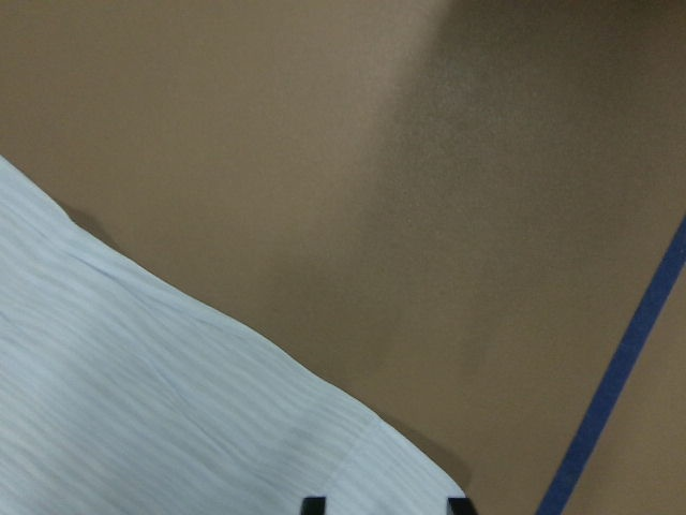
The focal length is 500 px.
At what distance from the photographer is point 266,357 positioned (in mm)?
211

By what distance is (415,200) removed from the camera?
21.6cm

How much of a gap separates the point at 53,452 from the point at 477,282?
0.631ft

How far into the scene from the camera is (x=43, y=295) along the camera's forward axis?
0.210 metres

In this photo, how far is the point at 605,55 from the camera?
222mm

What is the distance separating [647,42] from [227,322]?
224mm

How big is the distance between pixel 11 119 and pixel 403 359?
19.9 cm

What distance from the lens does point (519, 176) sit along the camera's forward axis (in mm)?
218

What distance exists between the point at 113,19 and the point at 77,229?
94 millimetres

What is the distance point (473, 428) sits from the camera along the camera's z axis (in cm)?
21.1

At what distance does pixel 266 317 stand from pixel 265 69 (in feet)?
0.355

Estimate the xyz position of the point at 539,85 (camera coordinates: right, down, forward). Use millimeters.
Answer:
(87, -76, 220)

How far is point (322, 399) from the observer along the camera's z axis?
0.210 meters

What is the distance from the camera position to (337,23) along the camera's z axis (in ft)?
0.722

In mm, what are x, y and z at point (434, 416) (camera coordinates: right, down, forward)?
(38, 68, 211)

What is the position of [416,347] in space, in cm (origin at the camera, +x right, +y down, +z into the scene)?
(3.1, 3.9, 21.3)

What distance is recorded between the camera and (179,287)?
0.211 m

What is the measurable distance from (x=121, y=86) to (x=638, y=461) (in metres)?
0.276
